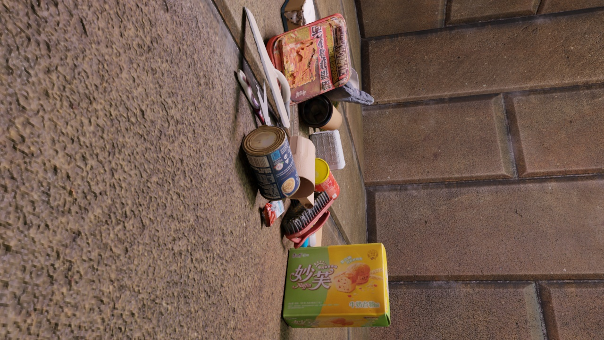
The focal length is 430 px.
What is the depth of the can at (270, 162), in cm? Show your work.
Edges: (259, 126), (283, 199)
Actual size across the line of sight: about 13.0 cm
Apparent size = sqrt((283 - 259)^2 + (199 - 126)^2) = 77 px
Distance = focal length * actual size / apparent size = 430 * 13.0 / 77 = 72.6 cm
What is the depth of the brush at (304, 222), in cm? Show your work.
Edges: (282, 233), (326, 192)
Actual size across the line of sight: about 13.3 cm
Apparent size = sqrt((326 - 282)^2 + (233 - 192)^2) = 60 px
Distance = focal length * actual size / apparent size = 430 * 13.3 / 60 = 95.3 cm
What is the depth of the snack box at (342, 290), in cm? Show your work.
Edges: (284, 289), (388, 289)
Actual size across the line of sight: about 21.7 cm
Apparent size = 388 - 284 = 104 px
Distance = focal length * actual size / apparent size = 430 * 21.7 / 104 = 89.7 cm
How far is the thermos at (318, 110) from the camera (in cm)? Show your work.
Edges: (300, 113), (340, 113)
Actual size across the line of sight: about 11.0 cm
Apparent size = 340 - 300 = 40 px
Distance = focal length * actual size / apparent size = 430 * 11.0 / 40 = 118.2 cm
